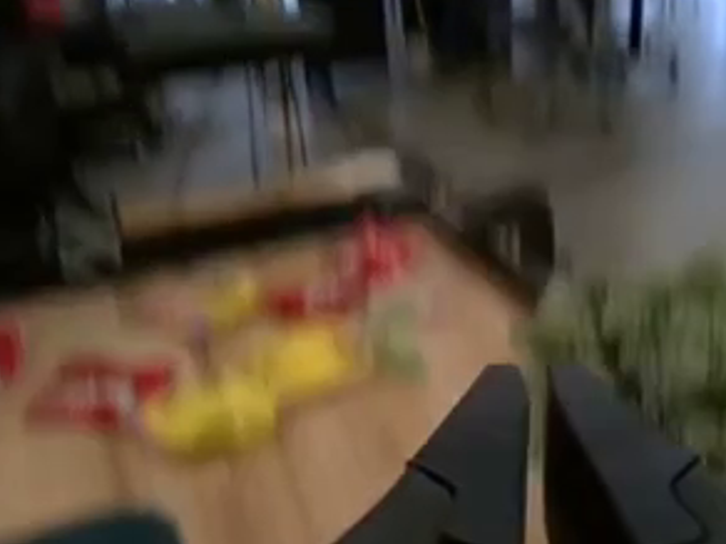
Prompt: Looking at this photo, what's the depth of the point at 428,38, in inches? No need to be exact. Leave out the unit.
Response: 170

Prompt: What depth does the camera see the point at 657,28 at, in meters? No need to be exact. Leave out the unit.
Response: 4.32

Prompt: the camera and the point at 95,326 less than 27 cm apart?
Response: No

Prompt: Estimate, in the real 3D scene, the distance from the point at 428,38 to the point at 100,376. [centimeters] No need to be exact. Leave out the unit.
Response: 400

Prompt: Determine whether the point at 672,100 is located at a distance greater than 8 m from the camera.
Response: No

